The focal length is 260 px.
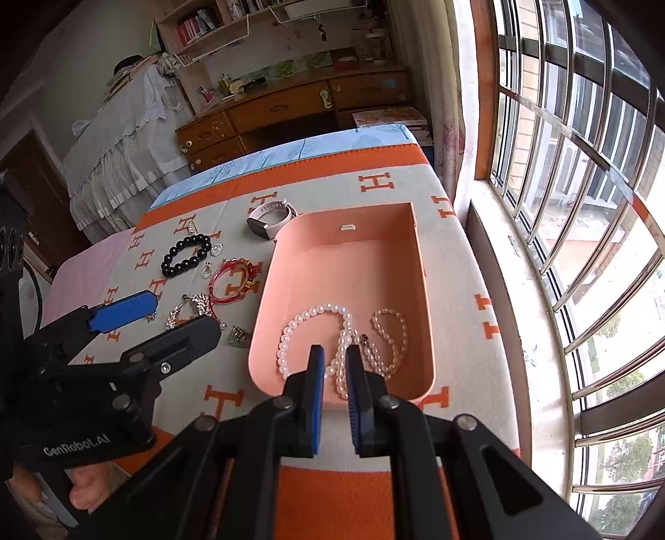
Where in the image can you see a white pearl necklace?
[307,315]

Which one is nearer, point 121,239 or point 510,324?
point 510,324

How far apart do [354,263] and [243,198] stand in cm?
26.0

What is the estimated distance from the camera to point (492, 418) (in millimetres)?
147

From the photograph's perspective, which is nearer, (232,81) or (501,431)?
(501,431)

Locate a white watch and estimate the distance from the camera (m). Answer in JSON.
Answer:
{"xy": [270, 216], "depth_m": 0.346}

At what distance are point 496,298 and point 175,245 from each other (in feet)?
2.70

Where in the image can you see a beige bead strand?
(390,324)

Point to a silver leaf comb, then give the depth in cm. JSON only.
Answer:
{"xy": [189, 310], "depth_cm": 28.1}

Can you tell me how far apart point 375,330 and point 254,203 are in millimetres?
290

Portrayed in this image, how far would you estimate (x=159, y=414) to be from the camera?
0.679ft

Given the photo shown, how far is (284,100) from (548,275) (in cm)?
120.1

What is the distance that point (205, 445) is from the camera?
0.186 ft

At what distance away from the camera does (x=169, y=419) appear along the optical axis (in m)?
0.20

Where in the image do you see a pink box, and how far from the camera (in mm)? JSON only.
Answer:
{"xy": [398, 266], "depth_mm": 244}

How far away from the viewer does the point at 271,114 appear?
95.7 cm

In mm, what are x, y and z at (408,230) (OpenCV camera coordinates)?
(77, -57, 249)

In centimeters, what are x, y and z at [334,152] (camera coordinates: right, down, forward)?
(0.2, -25.0, 42.8)

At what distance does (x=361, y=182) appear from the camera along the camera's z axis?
346mm

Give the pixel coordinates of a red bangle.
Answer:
(233, 280)

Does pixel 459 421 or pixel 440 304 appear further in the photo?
pixel 440 304

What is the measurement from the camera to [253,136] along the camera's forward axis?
1128 millimetres

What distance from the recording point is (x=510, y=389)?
0.16 m
